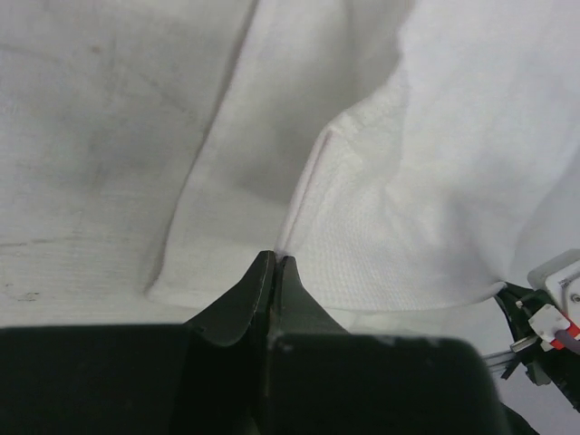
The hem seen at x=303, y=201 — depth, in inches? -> 5.8
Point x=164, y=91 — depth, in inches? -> 6.9
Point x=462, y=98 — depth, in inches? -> 11.3
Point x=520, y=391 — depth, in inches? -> 29.9
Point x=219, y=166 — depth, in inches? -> 8.2
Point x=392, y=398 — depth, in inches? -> 1.2
